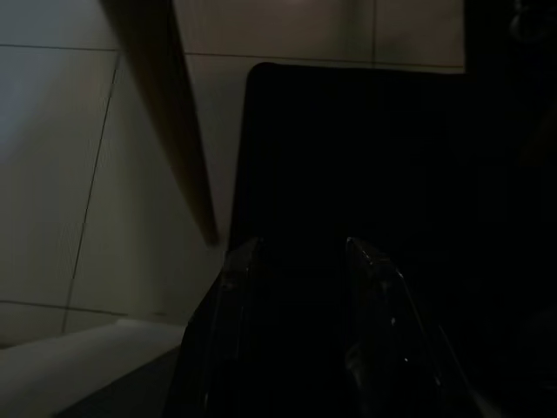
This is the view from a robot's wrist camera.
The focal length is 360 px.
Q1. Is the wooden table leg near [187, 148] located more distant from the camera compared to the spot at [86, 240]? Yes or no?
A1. no

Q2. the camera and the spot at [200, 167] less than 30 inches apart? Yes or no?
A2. yes

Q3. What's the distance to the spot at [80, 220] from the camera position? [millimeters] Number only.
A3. 772

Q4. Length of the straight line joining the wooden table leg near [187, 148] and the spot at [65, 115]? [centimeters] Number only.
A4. 61.0

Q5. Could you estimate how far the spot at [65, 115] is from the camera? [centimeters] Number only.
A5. 83.4

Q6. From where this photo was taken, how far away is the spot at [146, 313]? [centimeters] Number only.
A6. 72.1

